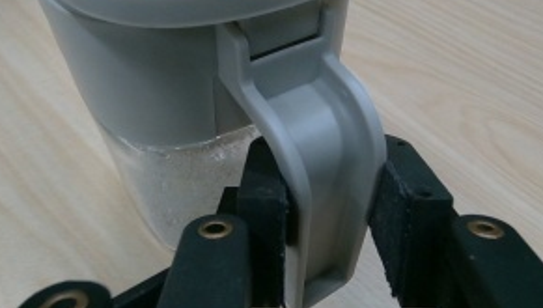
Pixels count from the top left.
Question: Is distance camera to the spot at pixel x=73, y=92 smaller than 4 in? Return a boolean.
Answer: False

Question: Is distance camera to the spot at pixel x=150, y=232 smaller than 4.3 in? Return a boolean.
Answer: False

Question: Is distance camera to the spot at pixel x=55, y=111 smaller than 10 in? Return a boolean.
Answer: True

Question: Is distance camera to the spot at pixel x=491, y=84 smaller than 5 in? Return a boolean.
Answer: False

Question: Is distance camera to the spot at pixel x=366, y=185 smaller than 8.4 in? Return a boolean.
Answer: True

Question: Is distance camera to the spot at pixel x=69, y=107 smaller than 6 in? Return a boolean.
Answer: False

